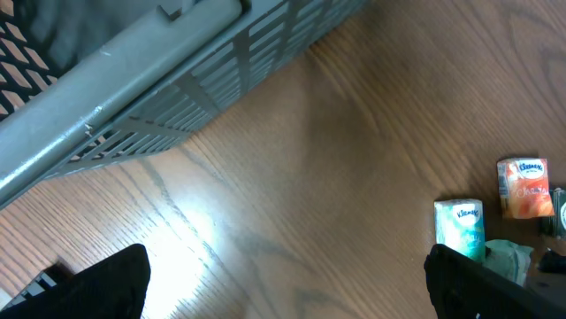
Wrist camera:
<question>Give me the longest visible dimension of the snack bag seen at column 522, row 172.</question>
<answer>around 2.9 inches</answer>
